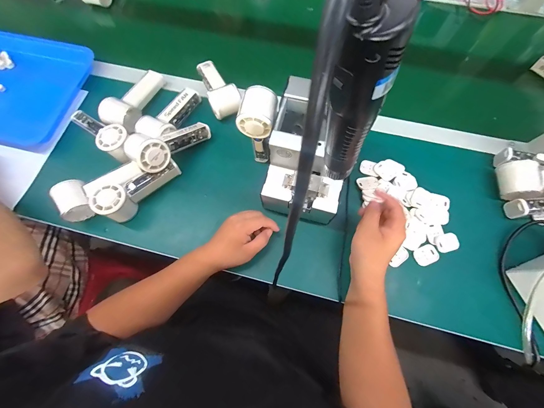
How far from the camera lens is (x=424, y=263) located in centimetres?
41.7

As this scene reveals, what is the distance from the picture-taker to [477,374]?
0.934 metres

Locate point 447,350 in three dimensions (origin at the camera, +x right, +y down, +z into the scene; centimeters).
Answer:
(76.7, 63.8, 104.6)

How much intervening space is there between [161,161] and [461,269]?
0.613 meters

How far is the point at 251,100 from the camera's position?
1.225ft

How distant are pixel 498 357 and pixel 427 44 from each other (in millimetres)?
1138

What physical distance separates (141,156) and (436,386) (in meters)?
1.402

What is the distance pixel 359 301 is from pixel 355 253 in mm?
67

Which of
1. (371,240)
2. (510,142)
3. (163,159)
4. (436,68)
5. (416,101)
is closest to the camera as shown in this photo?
(371,240)

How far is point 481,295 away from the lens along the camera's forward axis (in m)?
0.442

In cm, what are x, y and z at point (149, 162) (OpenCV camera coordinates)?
(-20.7, -7.0, 40.7)

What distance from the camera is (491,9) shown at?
1.944ft

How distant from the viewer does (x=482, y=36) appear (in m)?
0.722

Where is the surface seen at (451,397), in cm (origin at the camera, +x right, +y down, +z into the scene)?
(72.7, 78.4, 97.1)

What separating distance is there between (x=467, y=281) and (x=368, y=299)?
278 millimetres

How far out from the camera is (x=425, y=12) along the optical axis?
0.688 meters

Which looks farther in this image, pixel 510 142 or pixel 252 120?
pixel 510 142

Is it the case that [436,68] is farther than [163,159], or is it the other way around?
[436,68]

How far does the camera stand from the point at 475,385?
925 mm

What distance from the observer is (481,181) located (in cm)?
47.6

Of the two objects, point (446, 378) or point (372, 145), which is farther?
point (446, 378)

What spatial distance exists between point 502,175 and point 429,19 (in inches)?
21.99

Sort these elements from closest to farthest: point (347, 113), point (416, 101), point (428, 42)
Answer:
1. point (347, 113)
2. point (428, 42)
3. point (416, 101)
